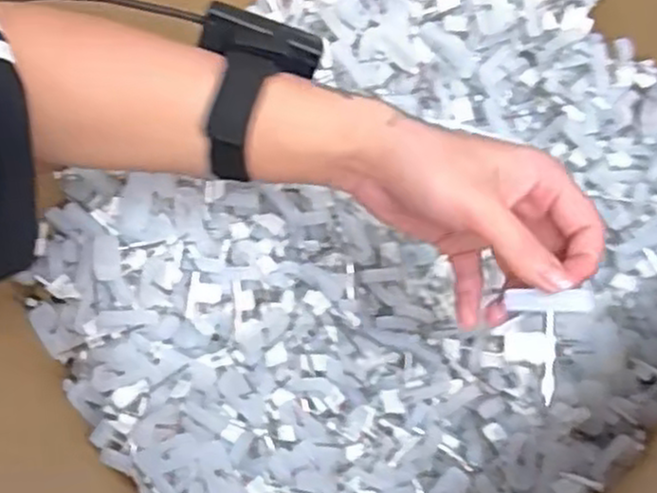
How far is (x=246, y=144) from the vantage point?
1.282 ft

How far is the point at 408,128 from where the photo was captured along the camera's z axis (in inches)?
15.18

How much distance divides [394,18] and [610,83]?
18.8 cm

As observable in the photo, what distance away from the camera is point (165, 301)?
1.766 ft

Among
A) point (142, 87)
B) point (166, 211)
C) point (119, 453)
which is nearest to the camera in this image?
point (142, 87)

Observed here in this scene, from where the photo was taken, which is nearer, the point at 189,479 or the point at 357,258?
the point at 189,479

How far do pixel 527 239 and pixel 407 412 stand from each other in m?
0.28

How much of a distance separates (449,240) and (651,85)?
311 mm

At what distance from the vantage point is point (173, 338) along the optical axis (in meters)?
0.54

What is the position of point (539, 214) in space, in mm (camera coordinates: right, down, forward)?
(109, -17, 399)

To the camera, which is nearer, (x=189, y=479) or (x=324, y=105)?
(x=324, y=105)

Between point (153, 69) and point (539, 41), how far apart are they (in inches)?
14.07

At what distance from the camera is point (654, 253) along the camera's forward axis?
60.9 cm

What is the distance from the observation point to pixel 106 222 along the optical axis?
53.7 cm

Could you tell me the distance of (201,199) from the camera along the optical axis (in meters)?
0.56

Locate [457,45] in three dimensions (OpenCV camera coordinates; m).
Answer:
(0.105, -0.164, 0.623)

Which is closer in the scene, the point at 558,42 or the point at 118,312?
the point at 118,312

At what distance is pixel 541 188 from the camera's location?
15.30 inches

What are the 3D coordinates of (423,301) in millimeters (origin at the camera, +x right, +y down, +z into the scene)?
(83, 49, 673)

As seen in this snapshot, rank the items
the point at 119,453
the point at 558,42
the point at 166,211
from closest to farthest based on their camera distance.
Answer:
the point at 119,453
the point at 166,211
the point at 558,42

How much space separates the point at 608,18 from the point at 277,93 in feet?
1.28

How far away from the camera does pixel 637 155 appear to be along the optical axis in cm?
64.7

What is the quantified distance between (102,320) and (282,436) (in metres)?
0.16
